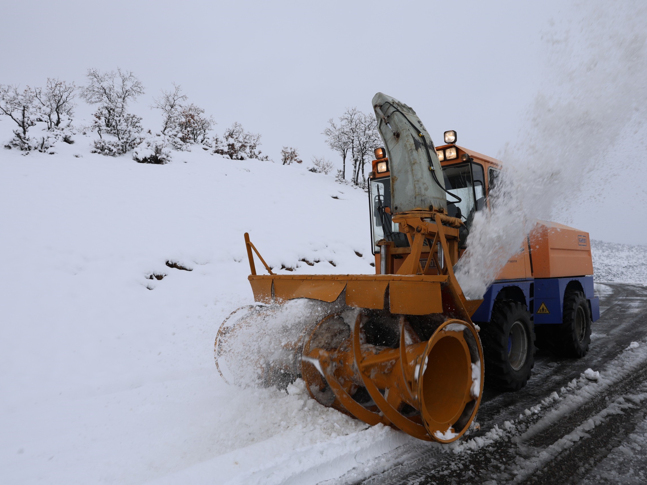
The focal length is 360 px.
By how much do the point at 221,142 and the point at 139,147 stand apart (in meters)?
11.7

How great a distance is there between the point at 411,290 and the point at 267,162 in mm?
21887

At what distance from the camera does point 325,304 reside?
348 centimetres

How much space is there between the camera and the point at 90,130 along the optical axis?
17.5 m

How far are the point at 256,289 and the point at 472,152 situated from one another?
2.70 meters

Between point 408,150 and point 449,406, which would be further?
point 408,150

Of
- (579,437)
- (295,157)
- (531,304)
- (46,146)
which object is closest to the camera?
(579,437)

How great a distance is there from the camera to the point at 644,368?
429 centimetres

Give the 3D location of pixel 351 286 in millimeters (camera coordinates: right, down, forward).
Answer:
(228, 354, 2897)

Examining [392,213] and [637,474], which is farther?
[392,213]

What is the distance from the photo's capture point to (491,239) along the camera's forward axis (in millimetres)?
3402

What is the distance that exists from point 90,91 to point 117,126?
987 centimetres

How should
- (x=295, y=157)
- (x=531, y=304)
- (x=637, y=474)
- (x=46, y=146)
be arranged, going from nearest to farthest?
1. (x=637, y=474)
2. (x=531, y=304)
3. (x=46, y=146)
4. (x=295, y=157)

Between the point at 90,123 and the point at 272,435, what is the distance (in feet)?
72.4

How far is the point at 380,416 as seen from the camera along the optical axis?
2843 mm

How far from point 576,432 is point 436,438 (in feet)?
4.47

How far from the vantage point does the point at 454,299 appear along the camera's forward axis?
268 centimetres

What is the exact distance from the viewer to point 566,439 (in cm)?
270

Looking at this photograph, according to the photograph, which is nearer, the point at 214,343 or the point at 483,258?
the point at 483,258

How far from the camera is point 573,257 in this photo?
533cm

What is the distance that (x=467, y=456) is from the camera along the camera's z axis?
8.31 ft

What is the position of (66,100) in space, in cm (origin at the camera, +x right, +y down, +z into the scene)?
(-1368, -760, 2004)

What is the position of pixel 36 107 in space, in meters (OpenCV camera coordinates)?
(-14.16, -6.71, 18.64)
